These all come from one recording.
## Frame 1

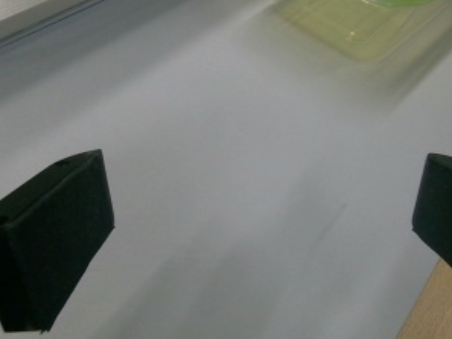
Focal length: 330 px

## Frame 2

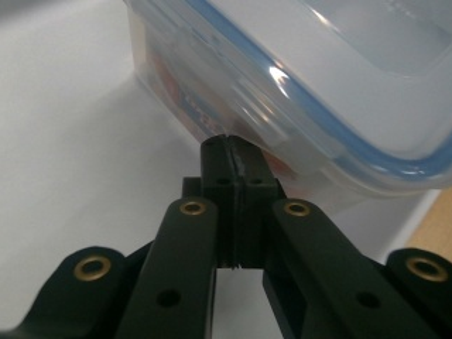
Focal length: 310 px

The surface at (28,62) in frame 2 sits 14.2 cm from the camera.
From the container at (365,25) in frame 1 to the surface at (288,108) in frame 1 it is 10.3 cm.
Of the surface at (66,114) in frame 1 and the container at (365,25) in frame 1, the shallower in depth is the surface at (66,114) in frame 1.
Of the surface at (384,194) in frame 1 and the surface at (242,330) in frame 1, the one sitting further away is the surface at (384,194) in frame 1.
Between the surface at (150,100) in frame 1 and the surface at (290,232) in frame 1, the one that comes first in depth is the surface at (290,232) in frame 1.
